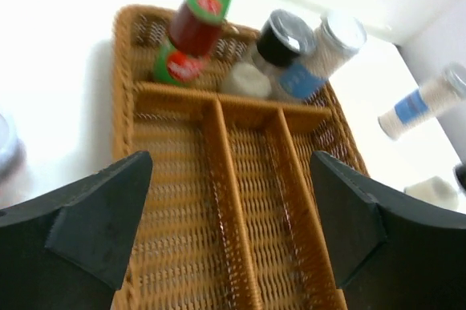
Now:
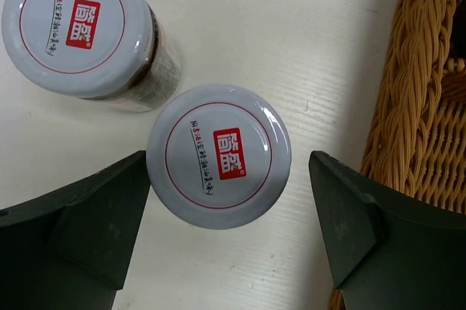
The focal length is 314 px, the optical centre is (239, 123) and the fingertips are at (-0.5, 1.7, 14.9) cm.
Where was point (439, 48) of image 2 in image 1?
[124, 78]
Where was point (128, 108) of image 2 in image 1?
out of view
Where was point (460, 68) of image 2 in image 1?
[141, 88]
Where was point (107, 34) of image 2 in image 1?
out of view
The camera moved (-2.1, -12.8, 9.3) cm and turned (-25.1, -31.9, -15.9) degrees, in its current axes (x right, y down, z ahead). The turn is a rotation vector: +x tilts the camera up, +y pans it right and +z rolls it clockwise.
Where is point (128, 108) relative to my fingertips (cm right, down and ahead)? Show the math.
In image 1: out of view, so can't triangulate
Depth by eye ≈ 19.8 cm
Right of the camera = (x - centre x) * depth / focal length = (128 - 239) * 19.8 / 314 = -7.0 cm
Down from the camera = (y - centre y) * depth / focal length = (108 - 123) * 19.8 / 314 = -0.9 cm
From the fingertips = (right, down, depth) - fingertips = (-7.0, -0.9, 19.8) - (-0.5, 1.7, 14.9) = (-6.5, -2.6, 4.9) cm
Between the fingers? no
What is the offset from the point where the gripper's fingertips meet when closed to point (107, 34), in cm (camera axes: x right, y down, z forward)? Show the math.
In image 1: out of view, so can't triangulate
Depth by eye ≈ 13.2 cm
Right of the camera = (x - centre x) * depth / focal length = (107 - 239) * 13.2 / 314 = -5.5 cm
Down from the camera = (y - centre y) * depth / focal length = (34 - 123) * 13.2 / 314 = -3.7 cm
From the fingertips = (right, down, depth) - fingertips = (-5.5, -3.7, 13.2) - (-0.5, 1.7, 14.9) = (-5.0, -5.4, -1.7) cm
Between the fingers? no
